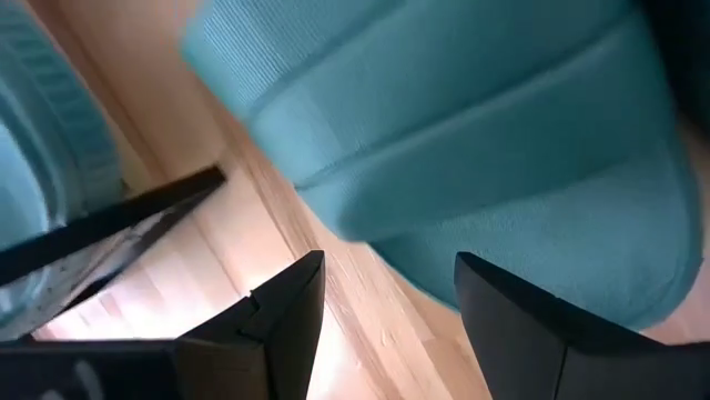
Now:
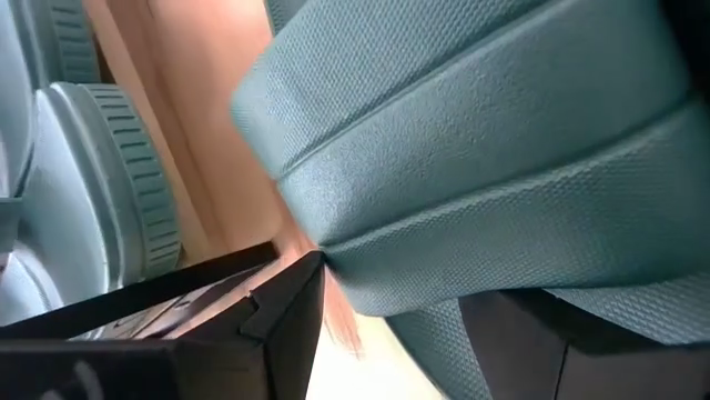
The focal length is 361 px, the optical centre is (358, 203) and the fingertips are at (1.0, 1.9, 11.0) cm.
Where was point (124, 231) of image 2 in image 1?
[58, 164]
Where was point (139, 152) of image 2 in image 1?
[51, 73]
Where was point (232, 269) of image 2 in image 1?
[179, 195]
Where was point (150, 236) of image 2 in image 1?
[86, 165]
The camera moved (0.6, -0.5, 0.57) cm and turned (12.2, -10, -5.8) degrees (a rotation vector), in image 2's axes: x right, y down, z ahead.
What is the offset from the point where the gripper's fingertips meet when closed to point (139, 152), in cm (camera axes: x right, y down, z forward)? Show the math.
Same point in image 1: (51, 73)
Lens distortion: small
With the camera's turn undone = (51, 73) rotated by (-12.2, 10, 5.8) degrees = (167, 142)
Disparity in x = 167 - 139 = 28 px
Pixels from centre = 167 - 358 = -191 px
Depth = (focal length · move right - pixels from centre · move ahead) / disparity = (361 · 0.6 - (-191) · 0.57) / 28 = (216.6 - (-108.87)) / 28 = 325.47 / 28 = 11.6 cm
Right of the camera = (x - centre x) · depth / focal length = (139 - 358) · 11.6 / 361 = -7.0 cm
Down from the camera = (y - centre y) · depth / focal length = (152 - 203) · 11.6 / 361 = -1.6 cm
From the fingertips = (right, down, depth) - fingertips = (-7.0, -1.6, 11.6) - (1.0, 1.9, 11.0) = (-8.0, -3.5, 0.6) cm
Between the fingers? no
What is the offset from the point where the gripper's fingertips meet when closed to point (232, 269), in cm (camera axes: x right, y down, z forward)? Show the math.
Same point in image 1: (179, 195)
Lens distortion: small
With the camera's turn undone = (179, 195) rotated by (-12.2, 10, 5.8) degrees = (248, 257)
Disparity in x = 248 - 232 = 16 px
Pixels from centre = 248 - 358 = -110 px
Depth = (focal length · move right - pixels from centre · move ahead) / disparity = (361 · 0.6 - (-110) · 0.57) / 16 = (216.6 - (-62.7)) / 16 = 279.3 / 16 = 17.5 cm
Right of the camera = (x - centre x) · depth / focal length = (232 - 358) · 17.5 / 361 = -6.1 cm
Down from the camera = (y - centre y) · depth / focal length = (269 - 203) · 17.5 / 361 = 3.2 cm
From the fingertips = (right, down, depth) - fingertips = (-6.1, 3.2, 17.5) - (1.0, 1.9, 11.0) = (-7.1, 1.3, 6.5) cm
Between the fingers? no
